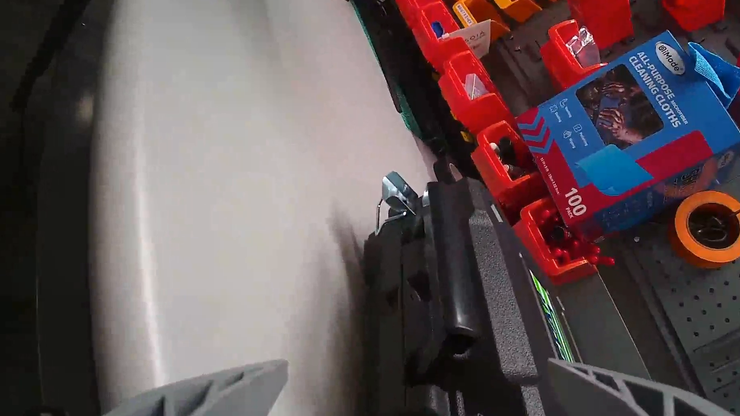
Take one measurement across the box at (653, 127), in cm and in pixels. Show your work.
Actual size ~ 23.6 cm
Endpoints: (547, 185), (715, 94)
Apparent size = sqrt((715 - 547)**2 + (185 - 94)**2) = 191 px
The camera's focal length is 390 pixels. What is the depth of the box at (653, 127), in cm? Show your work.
Depth = focal length * actual size / apparent size = 390 * 23.6 / 191 = 48.2 cm
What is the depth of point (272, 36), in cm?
38.4
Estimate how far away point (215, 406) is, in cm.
7.6
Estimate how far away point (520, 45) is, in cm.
77.6
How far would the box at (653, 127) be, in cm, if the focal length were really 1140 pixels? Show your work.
Depth = focal length * actual size / apparent size = 1140 * 23.6 / 191 = 140.9 cm
